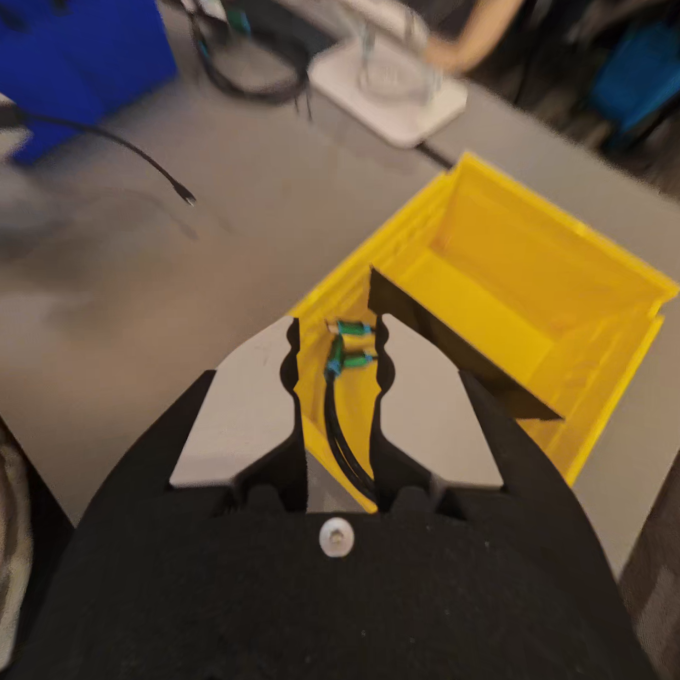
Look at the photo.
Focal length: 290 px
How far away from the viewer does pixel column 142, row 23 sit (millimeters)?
About 379 mm from the camera.
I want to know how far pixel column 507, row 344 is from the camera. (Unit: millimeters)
Maybe 320 mm.
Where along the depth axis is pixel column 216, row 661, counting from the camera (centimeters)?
3.7 cm, roughly.
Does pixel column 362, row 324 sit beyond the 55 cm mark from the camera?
no
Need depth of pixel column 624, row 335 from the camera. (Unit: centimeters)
About 23.9 cm.
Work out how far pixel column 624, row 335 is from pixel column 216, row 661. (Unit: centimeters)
The distance is about 32.8 cm.
